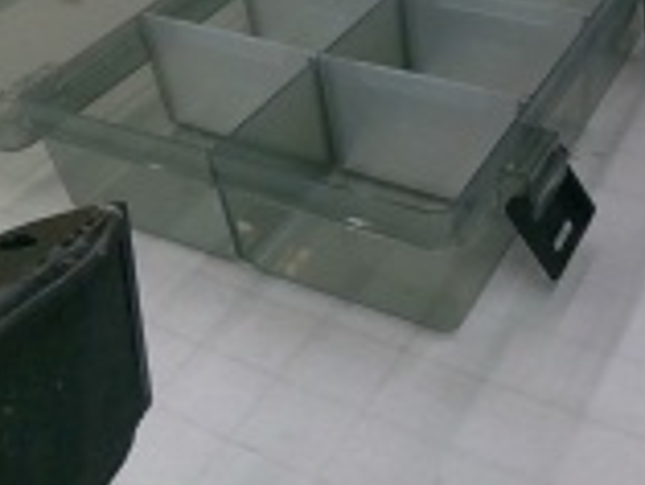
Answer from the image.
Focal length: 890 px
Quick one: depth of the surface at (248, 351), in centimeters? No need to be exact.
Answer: 23 cm
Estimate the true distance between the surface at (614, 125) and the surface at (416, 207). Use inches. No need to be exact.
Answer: 4 in
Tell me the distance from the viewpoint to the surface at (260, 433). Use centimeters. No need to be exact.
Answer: 21 cm
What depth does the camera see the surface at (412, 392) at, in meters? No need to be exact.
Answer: 0.21 m
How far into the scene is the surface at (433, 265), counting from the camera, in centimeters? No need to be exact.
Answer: 21 cm
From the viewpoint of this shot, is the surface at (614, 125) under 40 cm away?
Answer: Yep
